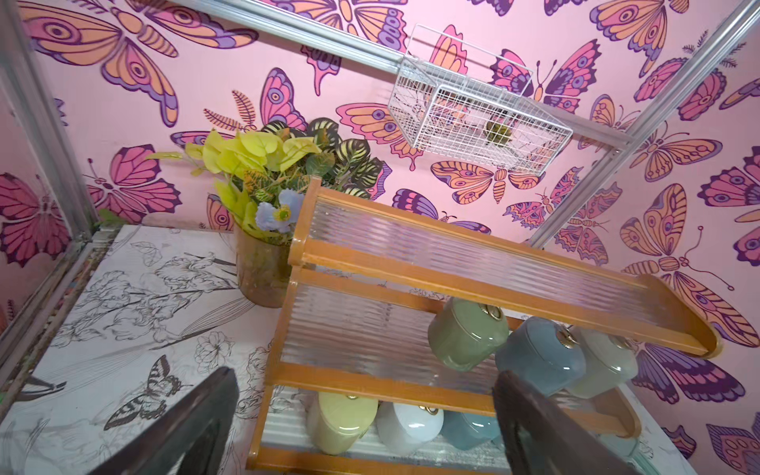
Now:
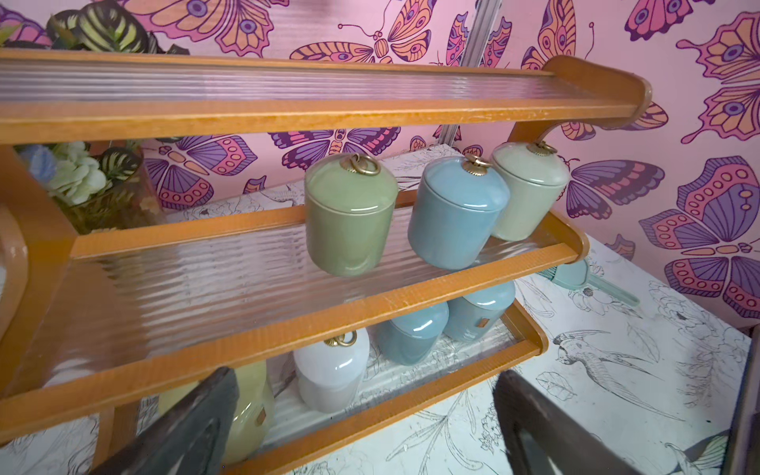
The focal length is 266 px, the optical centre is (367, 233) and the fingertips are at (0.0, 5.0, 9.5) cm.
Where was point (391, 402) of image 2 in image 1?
[435, 470]
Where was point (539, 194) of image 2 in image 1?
[611, 375]
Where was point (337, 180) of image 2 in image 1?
[472, 310]
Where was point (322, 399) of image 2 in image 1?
[394, 442]
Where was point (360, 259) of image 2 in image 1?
[462, 362]
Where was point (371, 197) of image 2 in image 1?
[489, 330]
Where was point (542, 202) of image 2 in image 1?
[612, 380]
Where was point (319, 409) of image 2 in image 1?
[387, 446]
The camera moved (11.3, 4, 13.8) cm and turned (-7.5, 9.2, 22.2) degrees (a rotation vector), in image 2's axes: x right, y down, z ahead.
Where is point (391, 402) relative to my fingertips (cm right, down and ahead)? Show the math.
Match in image 1: (435, 470)
Lens distortion: small, but non-square pixels can throw off triangulation
Depth by eye ≈ 30.2 cm
Right of the camera ≈ 2.7 cm
Down from the camera ≈ 18.1 cm
From the fingertips = (right, down, depth) − fingertips = (2.7, 18.1, 30.2) − (0.0, 5.0, 9.5) = (2.7, 13.1, 20.7) cm
Between the fingers? no
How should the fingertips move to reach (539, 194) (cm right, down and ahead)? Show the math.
Match in image 1: (611, 375)
Lens distortion: small, but non-square pixels can throw off triangulation
Depth by eye ≈ 25.8 cm
Right of the camera ≈ 16.7 cm
Down from the camera ≈ -3.5 cm
From the fingertips = (right, down, depth) − fingertips = (16.7, -3.5, 25.8) − (0.0, 5.0, 9.5) = (16.7, -8.5, 16.3) cm
Between the fingers? no
